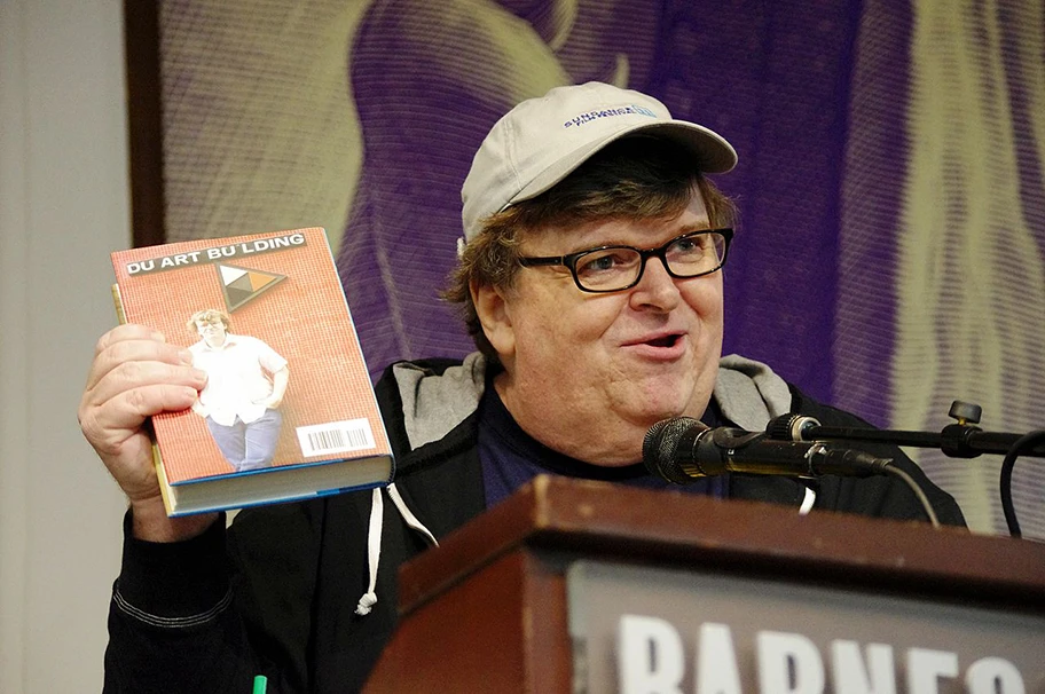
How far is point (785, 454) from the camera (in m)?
4.397
